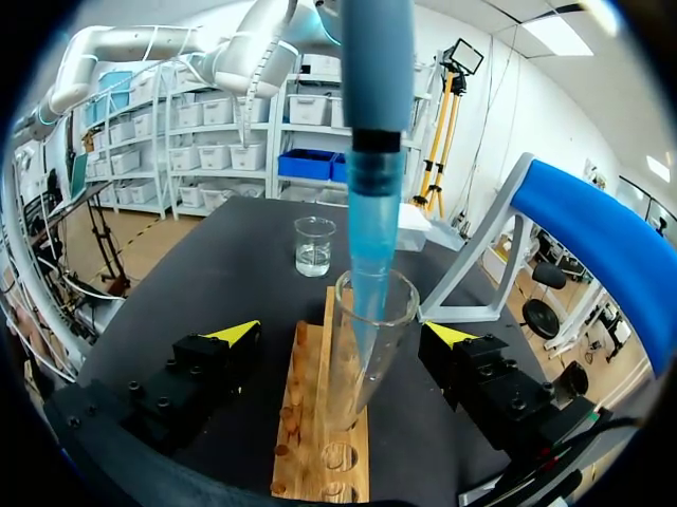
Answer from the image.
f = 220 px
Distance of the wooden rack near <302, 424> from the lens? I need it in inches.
Along the camera's viewing axis, the wooden rack near <302, 424> is 6.2 in out.
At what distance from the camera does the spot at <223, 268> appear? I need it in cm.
The distance from the camera to the spot at <223, 268> is 35.0 cm.
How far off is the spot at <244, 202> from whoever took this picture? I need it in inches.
The distance between the lens and the spot at <244, 202> is 23.6 in.
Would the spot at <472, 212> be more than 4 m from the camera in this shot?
No
